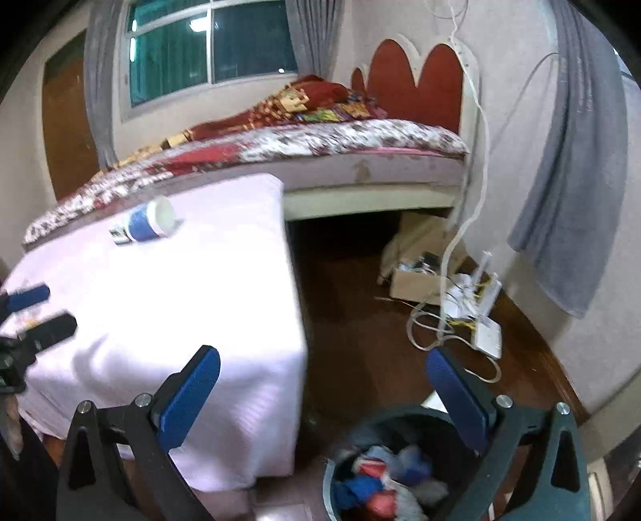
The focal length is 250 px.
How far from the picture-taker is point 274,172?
64.8 cm

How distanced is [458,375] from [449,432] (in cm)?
33.9

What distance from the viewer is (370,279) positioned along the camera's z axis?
941mm

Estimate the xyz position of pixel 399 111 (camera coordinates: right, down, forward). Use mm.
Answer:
(410, -886, 1065)

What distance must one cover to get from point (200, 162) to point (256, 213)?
376mm

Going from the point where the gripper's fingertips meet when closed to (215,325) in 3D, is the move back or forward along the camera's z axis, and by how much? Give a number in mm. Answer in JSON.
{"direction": "forward", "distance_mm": 77}

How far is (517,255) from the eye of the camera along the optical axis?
0.66 meters

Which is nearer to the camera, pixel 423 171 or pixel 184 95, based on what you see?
pixel 423 171

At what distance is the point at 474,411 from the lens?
0.06 m

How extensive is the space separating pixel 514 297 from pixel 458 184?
478 mm

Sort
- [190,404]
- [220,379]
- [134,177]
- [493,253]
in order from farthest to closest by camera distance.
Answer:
[493,253] → [134,177] → [220,379] → [190,404]

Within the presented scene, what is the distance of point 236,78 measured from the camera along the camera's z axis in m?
1.49

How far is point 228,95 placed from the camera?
152.9 cm

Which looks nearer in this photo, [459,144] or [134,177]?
[134,177]

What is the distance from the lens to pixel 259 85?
154.9cm

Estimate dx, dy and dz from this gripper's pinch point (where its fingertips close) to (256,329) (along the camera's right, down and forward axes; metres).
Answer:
(-0.058, 0.009, 0.072)

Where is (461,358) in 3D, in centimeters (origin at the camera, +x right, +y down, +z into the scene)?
(41.8, 24.8, 63.2)

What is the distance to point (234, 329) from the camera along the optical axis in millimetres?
203

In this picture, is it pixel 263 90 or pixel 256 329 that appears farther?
pixel 263 90

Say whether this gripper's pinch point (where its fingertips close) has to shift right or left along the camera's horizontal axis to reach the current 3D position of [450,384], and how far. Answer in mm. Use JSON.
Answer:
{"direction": "right", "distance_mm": 50}

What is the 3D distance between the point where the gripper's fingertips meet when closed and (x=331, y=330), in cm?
64.2

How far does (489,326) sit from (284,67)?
2.30 m

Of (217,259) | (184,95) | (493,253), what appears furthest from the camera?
(184,95)

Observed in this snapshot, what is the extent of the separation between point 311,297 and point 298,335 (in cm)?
67.6

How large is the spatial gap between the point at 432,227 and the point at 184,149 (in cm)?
111.5

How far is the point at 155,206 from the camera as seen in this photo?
0.33 meters

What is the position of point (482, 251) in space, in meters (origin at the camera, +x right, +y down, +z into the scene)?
(0.636, -0.097, 0.832)
